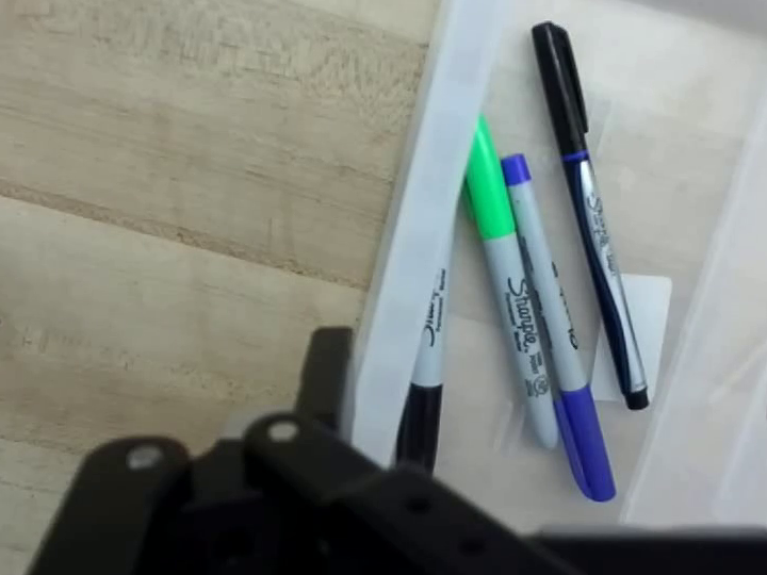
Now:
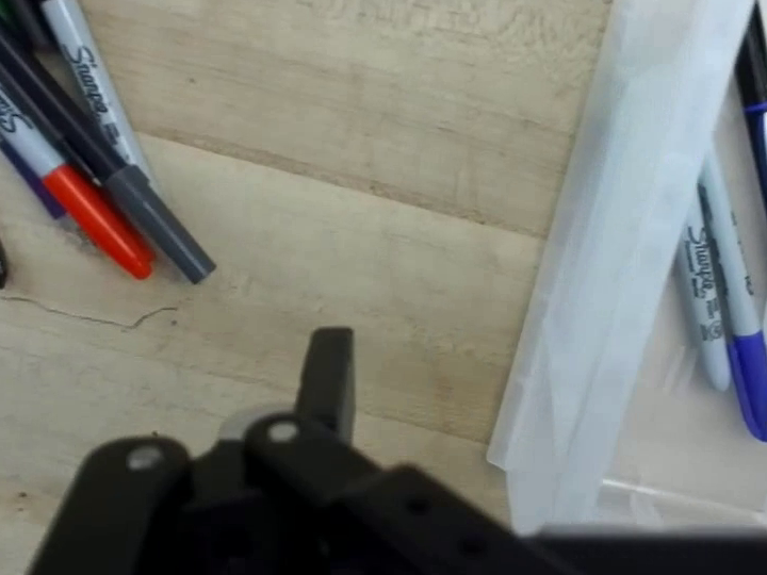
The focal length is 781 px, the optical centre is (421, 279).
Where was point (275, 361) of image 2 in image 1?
[77, 423]
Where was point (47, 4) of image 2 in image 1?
out of view
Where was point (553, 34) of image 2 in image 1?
[367, 78]
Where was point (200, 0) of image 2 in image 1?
out of view
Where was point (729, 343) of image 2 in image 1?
[555, 399]
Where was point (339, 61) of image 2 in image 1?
[140, 100]
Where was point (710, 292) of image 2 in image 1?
[533, 346]
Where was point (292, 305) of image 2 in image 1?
[94, 361]
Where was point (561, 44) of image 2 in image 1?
[377, 88]
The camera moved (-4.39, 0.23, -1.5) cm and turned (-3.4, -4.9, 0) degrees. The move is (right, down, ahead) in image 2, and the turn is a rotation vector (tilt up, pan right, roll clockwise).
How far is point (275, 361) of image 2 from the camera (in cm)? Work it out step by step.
In image 1: (77, 423)
Lens distortion: small
Corrected for the turn = (77, 423) rotated by (3.4, 4.9, 0) degrees = (157, 372)
Disparity in x = 157 - 275 = -118 px
Pixels from centre = 157 - 421 = -264 px
Depth = (focal length × move right - pixels from centre × move ahead) / disparity = (781 × (-4.39) - (-264) × (-1.5)) / (-118) = (-3428.59 - 396) / (-118) = -3824.59 / (-118) = 32.4 cm
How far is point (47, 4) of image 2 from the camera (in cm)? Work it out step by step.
In image 1: out of view, so can't triangulate
Depth by eye ≈ 27.7 cm
